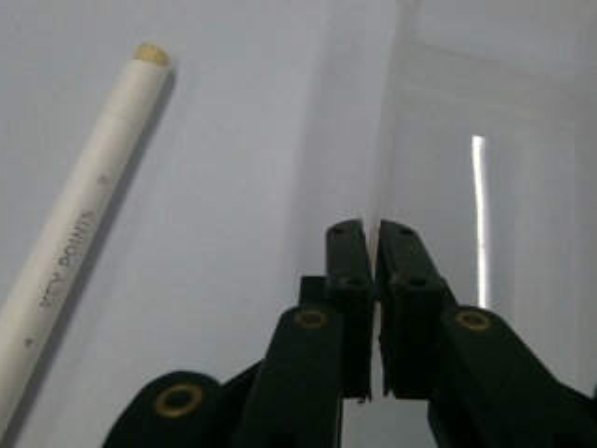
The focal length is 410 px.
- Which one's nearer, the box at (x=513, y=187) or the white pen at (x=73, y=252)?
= white pen
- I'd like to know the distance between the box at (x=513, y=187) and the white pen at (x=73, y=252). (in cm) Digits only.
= 15
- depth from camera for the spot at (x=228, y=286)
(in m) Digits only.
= 0.13
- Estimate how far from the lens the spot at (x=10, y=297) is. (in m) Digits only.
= 0.11
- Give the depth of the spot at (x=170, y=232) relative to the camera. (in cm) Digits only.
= 13
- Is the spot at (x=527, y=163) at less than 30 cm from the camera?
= Yes
